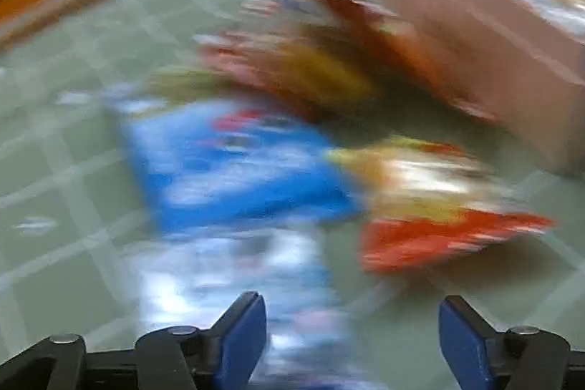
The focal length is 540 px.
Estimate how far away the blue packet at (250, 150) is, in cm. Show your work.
Real size ≈ 9.2 cm
Edges: (130, 161), (330, 143)
Size in the image = √((330 - 130)² + (161 - 143)²) = 201 px
Depth = focal length · real size / size in the image = 540 · 9.2 / 201 = 24.7 cm
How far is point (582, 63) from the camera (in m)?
0.21
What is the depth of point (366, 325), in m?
0.18
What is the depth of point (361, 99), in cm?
25.7
